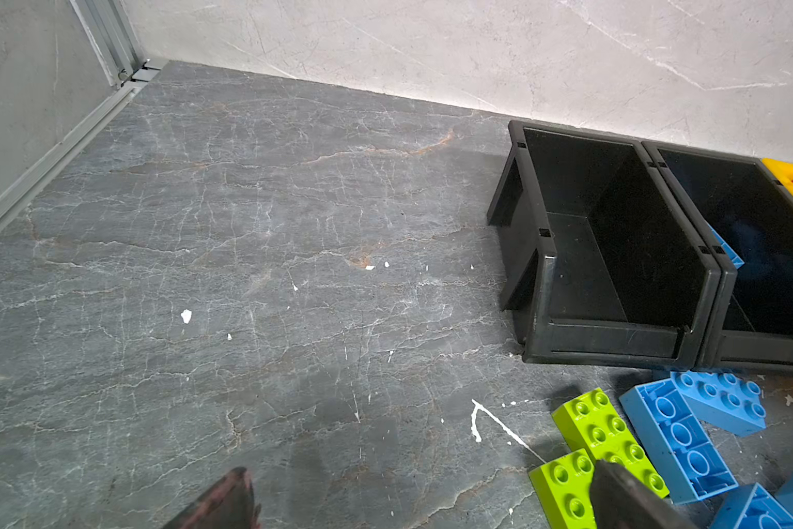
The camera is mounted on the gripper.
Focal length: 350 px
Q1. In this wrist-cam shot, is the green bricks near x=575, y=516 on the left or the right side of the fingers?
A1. Right

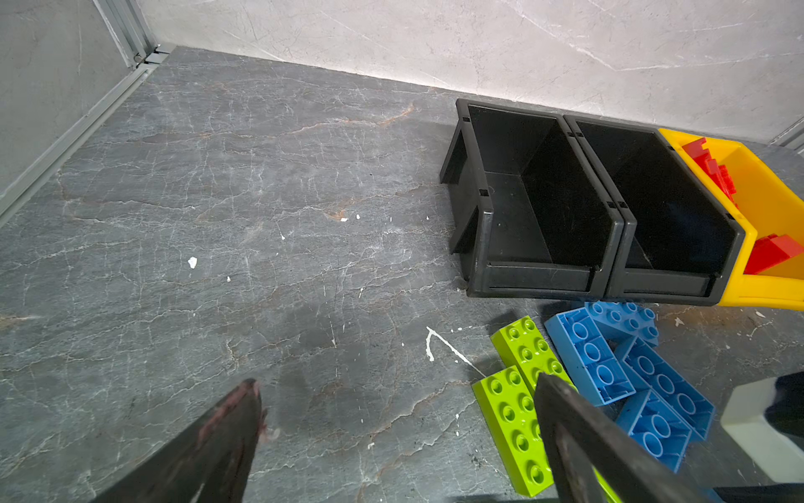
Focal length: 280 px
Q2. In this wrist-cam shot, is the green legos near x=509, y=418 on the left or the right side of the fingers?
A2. Right

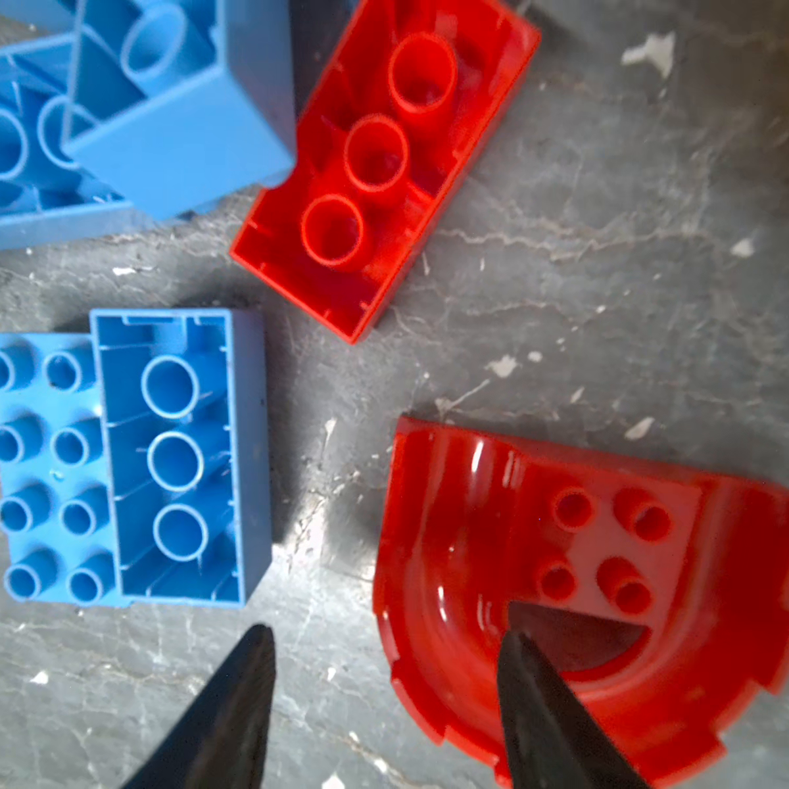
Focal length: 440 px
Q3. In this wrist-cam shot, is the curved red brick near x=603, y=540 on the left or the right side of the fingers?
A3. Right

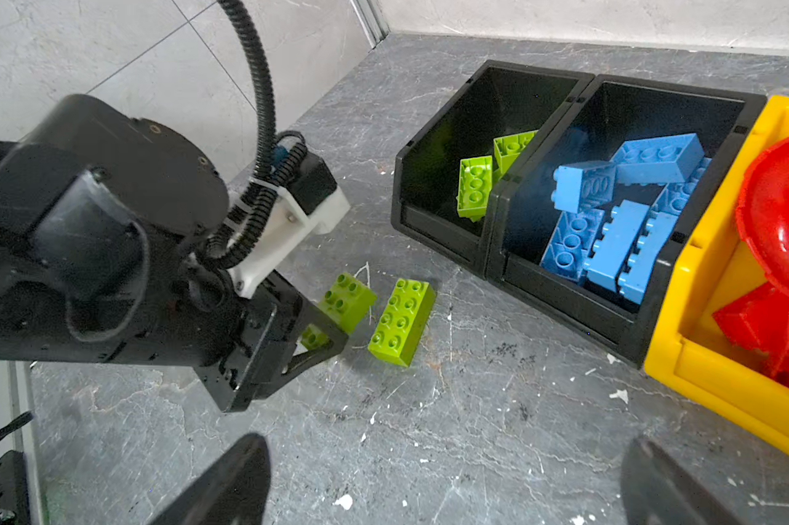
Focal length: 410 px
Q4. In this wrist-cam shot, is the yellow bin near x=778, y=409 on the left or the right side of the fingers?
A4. Right

